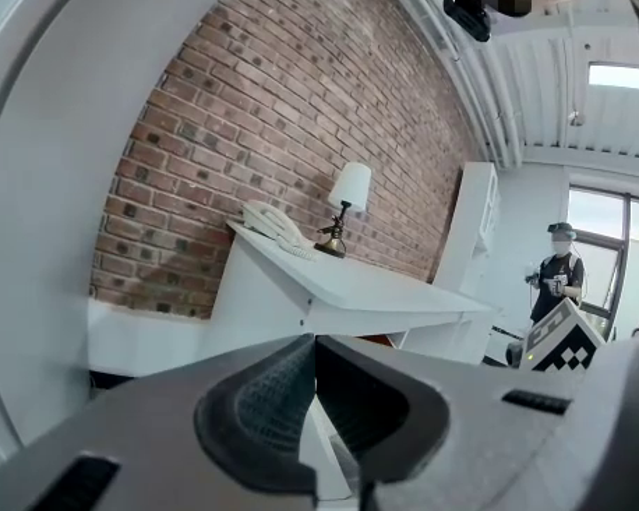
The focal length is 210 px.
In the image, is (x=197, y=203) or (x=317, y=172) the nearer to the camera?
(x=197, y=203)

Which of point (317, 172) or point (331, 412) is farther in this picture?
point (317, 172)

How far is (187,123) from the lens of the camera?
50.2 cm

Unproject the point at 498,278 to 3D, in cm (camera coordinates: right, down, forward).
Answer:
(214.9, 31.9, 212.2)

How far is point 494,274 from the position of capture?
2.164 metres

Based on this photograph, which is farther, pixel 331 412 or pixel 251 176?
pixel 251 176

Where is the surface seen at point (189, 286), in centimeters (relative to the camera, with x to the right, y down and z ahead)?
(-44.9, 11.7, 65.6)

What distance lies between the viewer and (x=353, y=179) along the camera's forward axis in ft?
2.505

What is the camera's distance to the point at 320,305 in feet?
0.927

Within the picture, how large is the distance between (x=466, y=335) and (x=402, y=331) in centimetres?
88.4

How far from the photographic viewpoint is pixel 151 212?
0.524 metres

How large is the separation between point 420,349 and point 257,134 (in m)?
1.111

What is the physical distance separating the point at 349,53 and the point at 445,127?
3.614ft

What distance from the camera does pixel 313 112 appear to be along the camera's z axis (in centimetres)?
73.1

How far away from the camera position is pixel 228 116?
0.564 meters

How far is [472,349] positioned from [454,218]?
1.058 meters

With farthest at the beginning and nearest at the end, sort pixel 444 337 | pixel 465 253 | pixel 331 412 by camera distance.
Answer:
pixel 465 253
pixel 444 337
pixel 331 412

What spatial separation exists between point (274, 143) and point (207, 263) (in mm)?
492

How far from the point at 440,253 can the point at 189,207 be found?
1.954 metres

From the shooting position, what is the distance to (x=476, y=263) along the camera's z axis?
1.938 m

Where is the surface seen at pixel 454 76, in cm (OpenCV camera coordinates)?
(120.1, -151.9, 127.5)

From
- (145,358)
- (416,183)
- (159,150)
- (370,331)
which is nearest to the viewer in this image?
(370,331)

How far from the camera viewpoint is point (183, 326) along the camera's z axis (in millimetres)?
656
